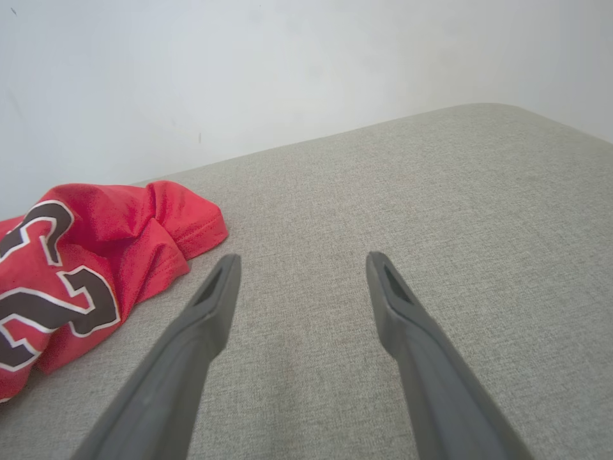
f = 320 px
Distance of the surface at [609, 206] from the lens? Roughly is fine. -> From where the picture was taken, the surface at [609, 206] is about 0.20 m away.
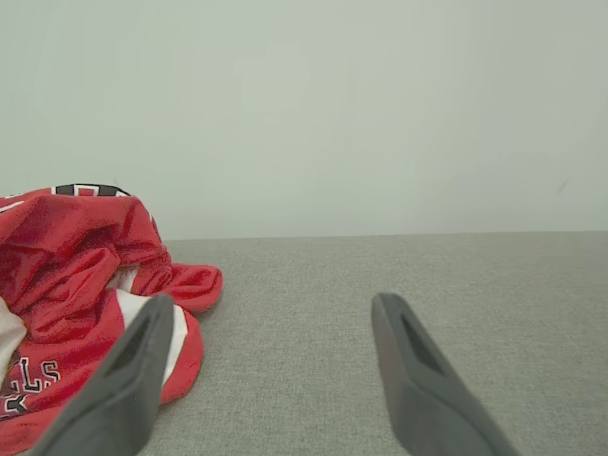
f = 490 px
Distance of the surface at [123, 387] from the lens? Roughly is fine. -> From where the picture was taken, the surface at [123, 387] is about 0.08 m away.
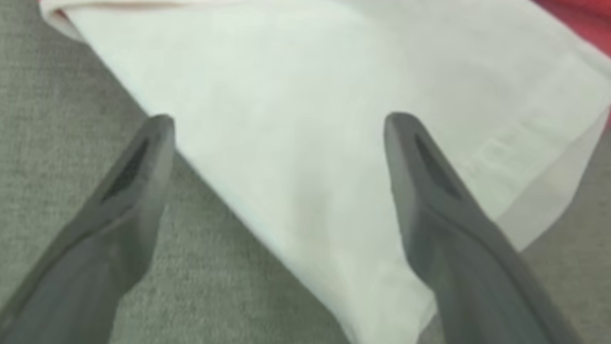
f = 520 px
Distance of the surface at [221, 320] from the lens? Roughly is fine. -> From where the picture was taken, the surface at [221, 320] is about 0.14 m away.
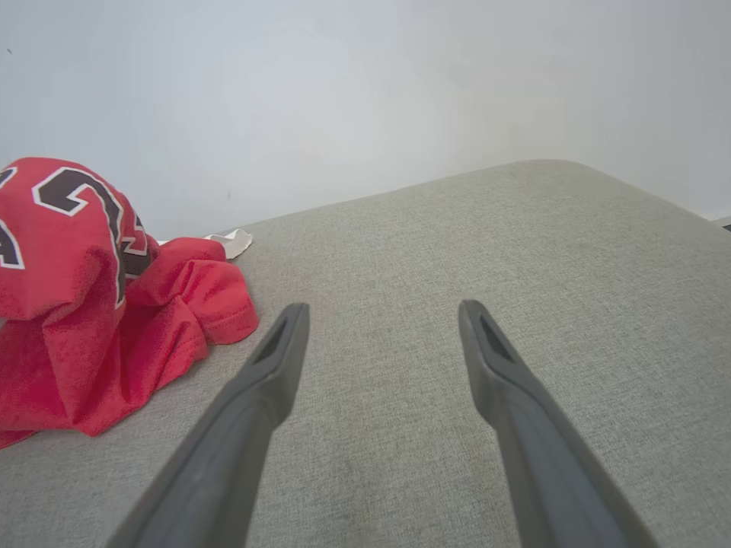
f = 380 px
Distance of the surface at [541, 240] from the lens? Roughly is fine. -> From where the picture was taken, the surface at [541, 240] is about 0.29 m away.
